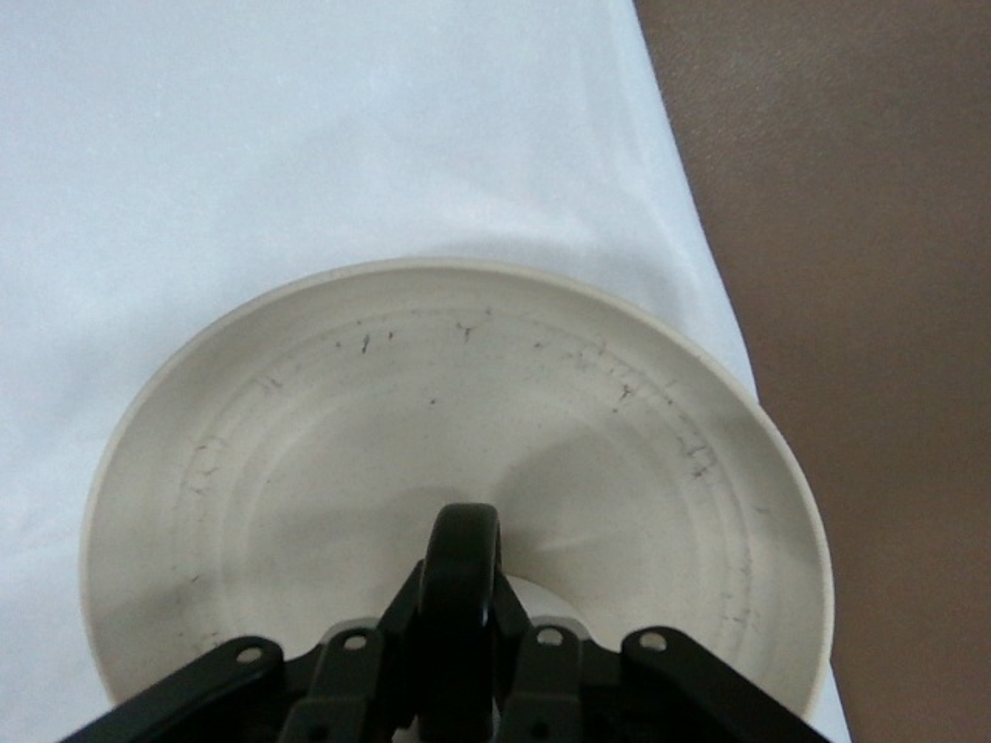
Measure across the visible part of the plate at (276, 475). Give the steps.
Real size ≈ 21.5 cm
Edge pixels: (98, 476), (808, 489)
Size in the image = √((808 − 98)² + (489 − 476)²) = 710 px
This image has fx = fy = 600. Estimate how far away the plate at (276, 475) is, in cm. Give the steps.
Depth = focal length × real size ÷ size in the image = 600 × 21.5 ÷ 710 = 18.2 cm
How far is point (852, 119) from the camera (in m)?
0.173
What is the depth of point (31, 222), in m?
0.192
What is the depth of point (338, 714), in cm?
8.9
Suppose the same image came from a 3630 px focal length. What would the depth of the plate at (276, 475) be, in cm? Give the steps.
Depth = focal length × real size ÷ size in the image = 3630 × 21.5 ÷ 710 = 109.9 cm
